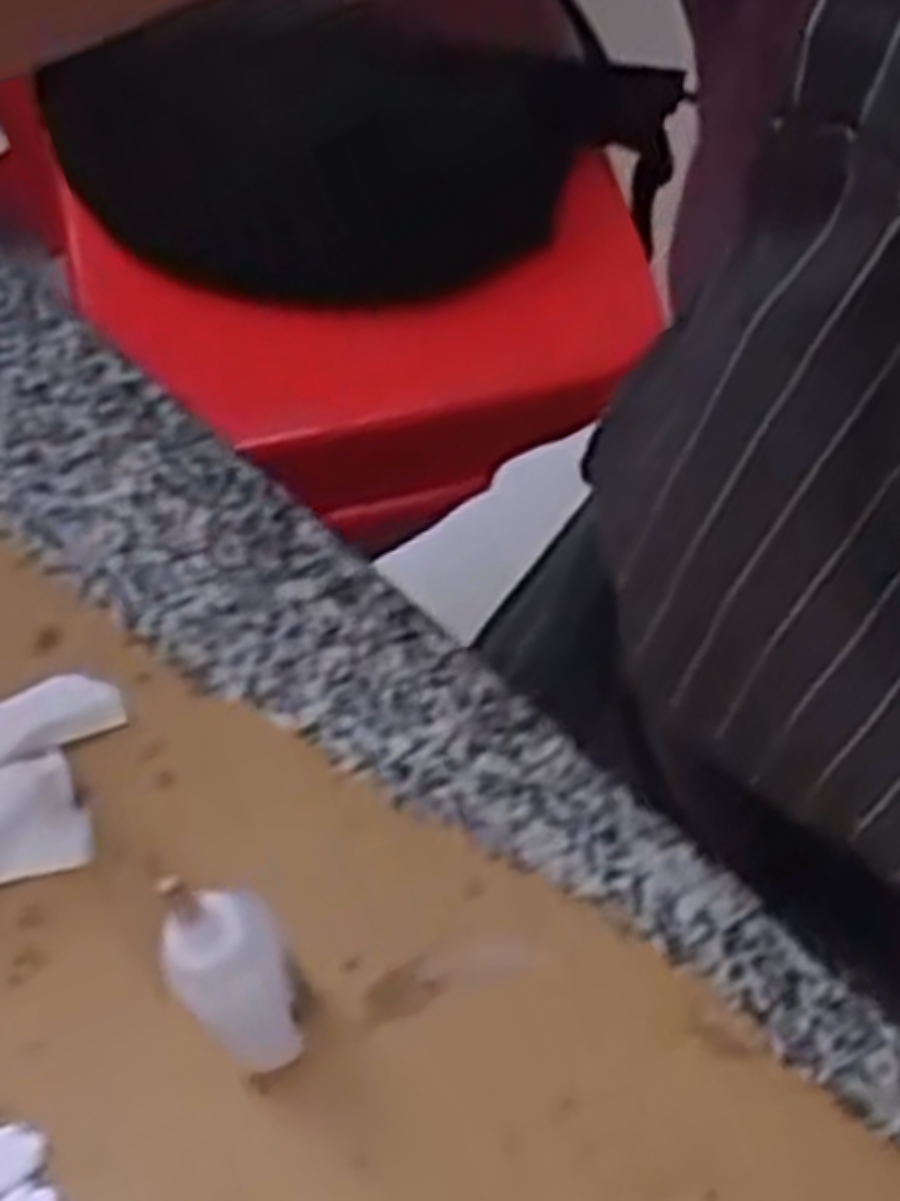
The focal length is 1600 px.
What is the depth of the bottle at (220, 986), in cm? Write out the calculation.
Opposite edges: (216, 890), (250, 1073)
Physical span ≈ 3.8 cm
Span in pixels = √((250 - 216)² + (1073 - 890)²) = 186 px
Distance from the camera = focal length × physical span / span in pixels = 1600 × 3.8 / 186 = 32.7 cm
